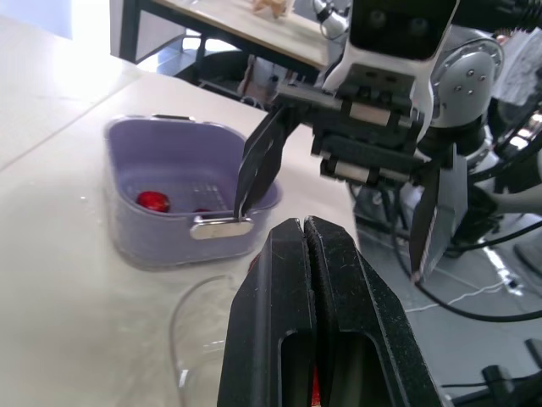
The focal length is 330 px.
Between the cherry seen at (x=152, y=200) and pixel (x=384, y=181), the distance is 0.218 metres.
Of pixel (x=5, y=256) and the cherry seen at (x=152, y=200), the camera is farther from the cherry seen at (x=152, y=200).
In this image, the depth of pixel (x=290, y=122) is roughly 0.165 metres.
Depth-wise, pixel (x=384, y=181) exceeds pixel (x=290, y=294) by 0.109 metres.
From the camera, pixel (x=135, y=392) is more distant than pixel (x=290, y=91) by 0.049 metres.
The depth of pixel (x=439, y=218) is 0.126 metres.
